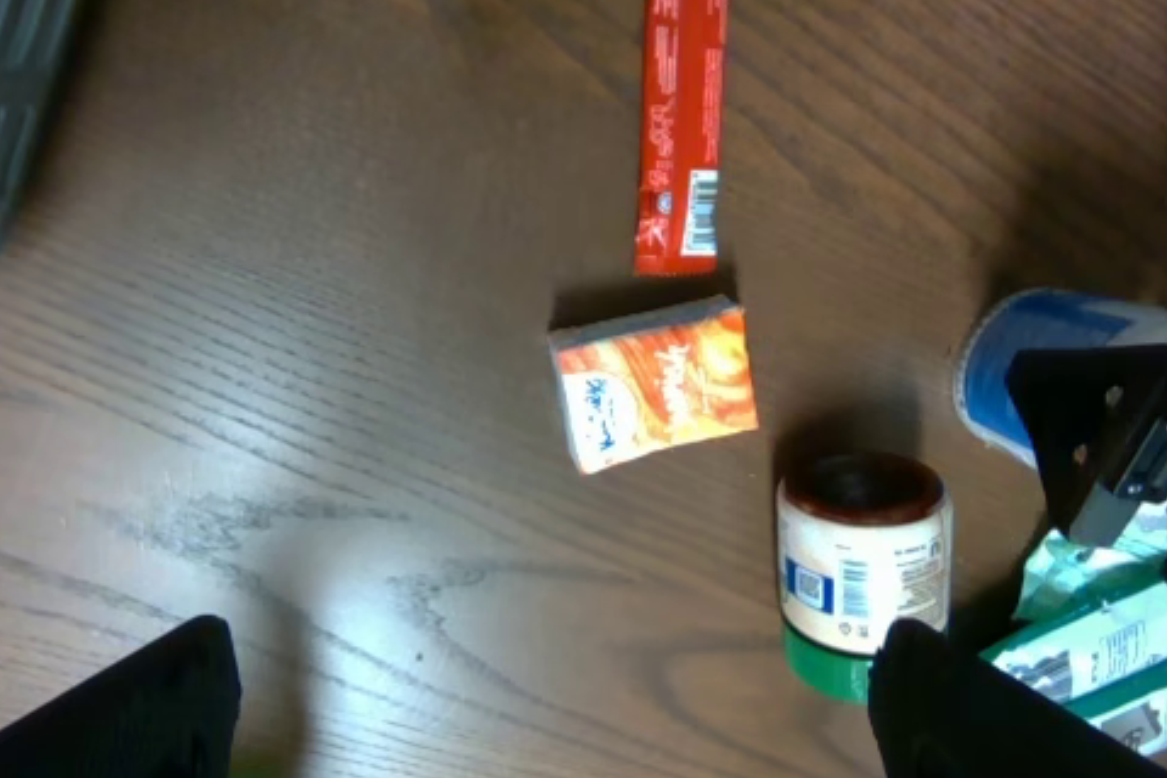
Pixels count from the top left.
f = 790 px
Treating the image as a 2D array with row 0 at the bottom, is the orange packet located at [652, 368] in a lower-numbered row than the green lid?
No.

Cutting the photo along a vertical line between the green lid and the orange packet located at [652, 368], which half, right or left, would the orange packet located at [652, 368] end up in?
Left.

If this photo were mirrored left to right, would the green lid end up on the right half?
No.

